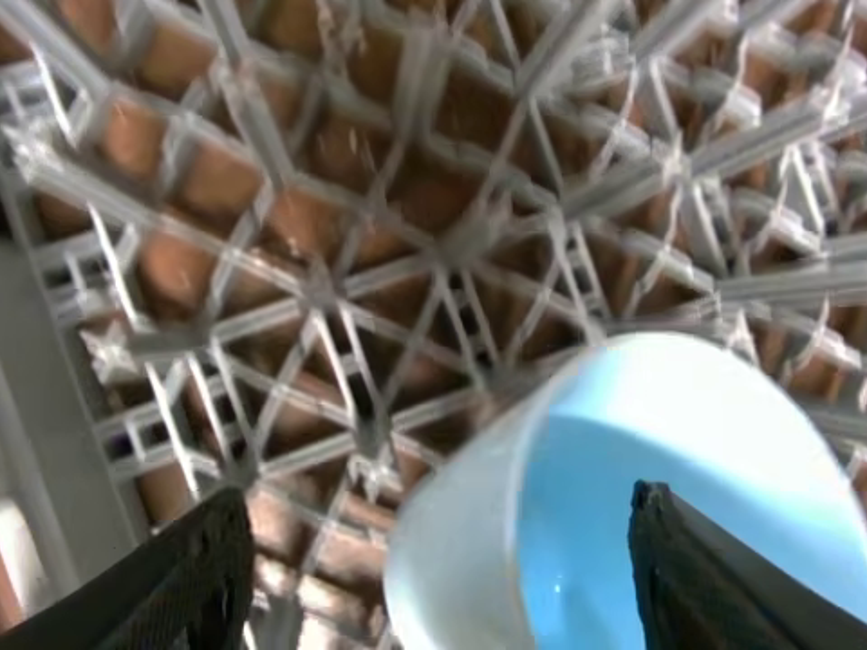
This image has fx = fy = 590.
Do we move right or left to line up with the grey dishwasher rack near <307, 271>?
Left.
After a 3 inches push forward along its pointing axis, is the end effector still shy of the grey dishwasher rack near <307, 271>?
Yes.
